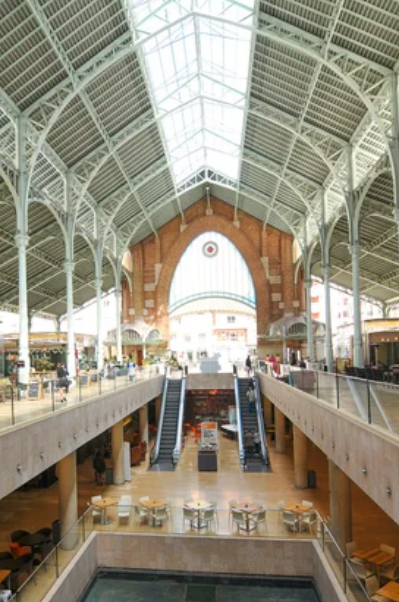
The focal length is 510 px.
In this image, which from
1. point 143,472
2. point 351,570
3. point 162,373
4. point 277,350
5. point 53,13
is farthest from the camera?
point 277,350

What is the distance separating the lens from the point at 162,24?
2356 cm

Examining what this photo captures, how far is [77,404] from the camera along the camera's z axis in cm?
1343

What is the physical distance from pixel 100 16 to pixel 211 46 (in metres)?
8.48

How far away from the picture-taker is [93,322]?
60.0 meters

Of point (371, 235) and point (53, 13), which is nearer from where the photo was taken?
point (53, 13)

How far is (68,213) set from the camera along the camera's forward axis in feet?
86.8

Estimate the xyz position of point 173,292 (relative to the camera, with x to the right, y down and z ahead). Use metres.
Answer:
(-2.48, -0.70, 48.80)

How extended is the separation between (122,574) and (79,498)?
5.78m

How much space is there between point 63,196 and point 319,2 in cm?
1610

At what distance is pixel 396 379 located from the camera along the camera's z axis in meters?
17.2

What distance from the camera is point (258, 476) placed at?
75.7ft

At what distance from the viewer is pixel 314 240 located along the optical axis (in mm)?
39454

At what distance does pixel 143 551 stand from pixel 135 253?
36.1 m

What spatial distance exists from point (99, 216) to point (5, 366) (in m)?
13.3

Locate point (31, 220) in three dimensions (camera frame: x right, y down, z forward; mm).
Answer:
(-10758, -5073, 32611)

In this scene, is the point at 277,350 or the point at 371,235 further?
the point at 277,350

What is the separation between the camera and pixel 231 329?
63.6 meters

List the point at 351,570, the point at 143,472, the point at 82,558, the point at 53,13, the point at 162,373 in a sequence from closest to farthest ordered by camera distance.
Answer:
the point at 351,570, the point at 82,558, the point at 53,13, the point at 143,472, the point at 162,373

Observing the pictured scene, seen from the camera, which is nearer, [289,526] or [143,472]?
[289,526]

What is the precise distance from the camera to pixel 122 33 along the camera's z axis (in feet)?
71.8

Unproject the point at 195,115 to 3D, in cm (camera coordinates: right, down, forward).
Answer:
(-30, -1203, 3459)

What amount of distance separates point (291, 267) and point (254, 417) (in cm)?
2152
